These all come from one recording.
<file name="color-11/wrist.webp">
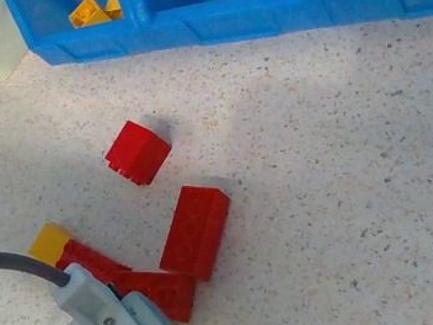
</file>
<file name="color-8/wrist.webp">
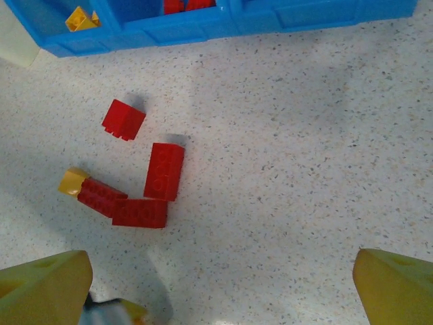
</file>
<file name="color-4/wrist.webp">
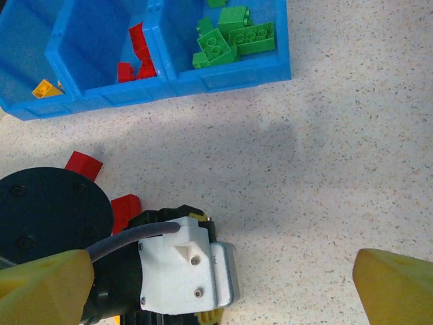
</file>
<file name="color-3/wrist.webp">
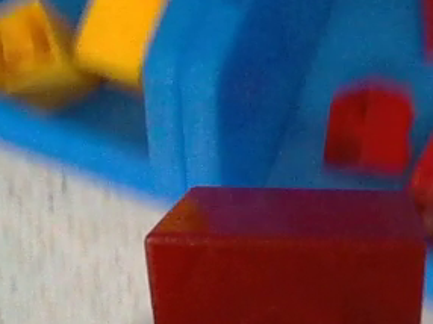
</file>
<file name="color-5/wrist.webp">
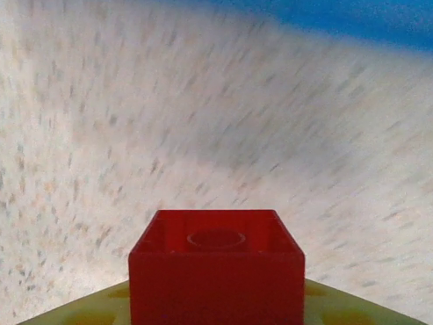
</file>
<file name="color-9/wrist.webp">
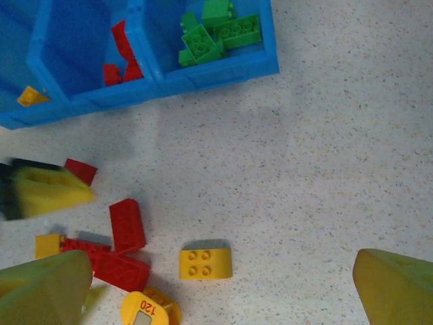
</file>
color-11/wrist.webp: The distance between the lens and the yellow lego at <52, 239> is 40.0 cm.
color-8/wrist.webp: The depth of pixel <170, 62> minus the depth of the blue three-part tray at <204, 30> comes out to 6.4 cm.
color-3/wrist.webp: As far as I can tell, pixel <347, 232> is 6.2 cm from the camera.
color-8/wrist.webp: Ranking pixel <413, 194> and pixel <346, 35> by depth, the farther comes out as pixel <346, 35>.
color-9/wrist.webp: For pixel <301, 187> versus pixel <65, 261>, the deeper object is pixel <301, 187>.
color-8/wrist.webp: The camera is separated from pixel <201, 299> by 27.7 cm.
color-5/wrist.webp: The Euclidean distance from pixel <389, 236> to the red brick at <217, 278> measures 12.3 cm.
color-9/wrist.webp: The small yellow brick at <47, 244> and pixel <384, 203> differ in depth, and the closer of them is pixel <384, 203>.
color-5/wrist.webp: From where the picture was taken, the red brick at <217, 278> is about 6.1 cm away.
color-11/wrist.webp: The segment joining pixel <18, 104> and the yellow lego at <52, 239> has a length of 23.0 cm.
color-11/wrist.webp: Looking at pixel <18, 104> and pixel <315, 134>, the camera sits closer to pixel <315, 134>.
